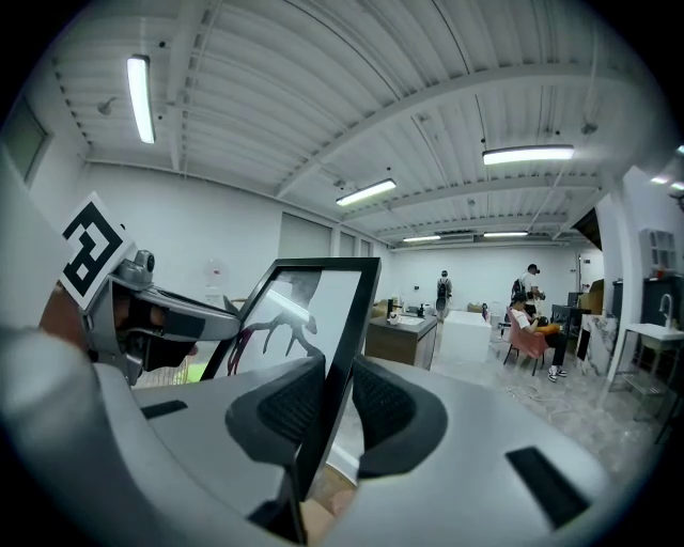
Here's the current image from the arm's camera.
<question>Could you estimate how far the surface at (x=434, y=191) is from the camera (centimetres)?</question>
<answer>The depth is 245.8 centimetres.</answer>
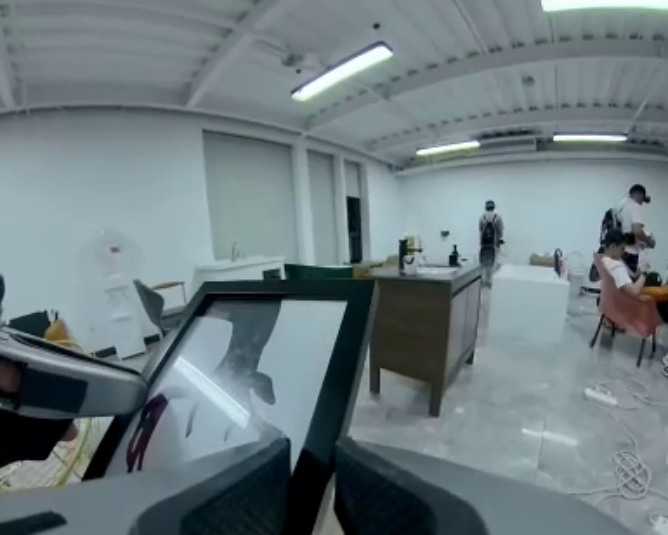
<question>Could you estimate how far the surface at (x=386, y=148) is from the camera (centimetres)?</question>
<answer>The depth is 469.5 centimetres.</answer>
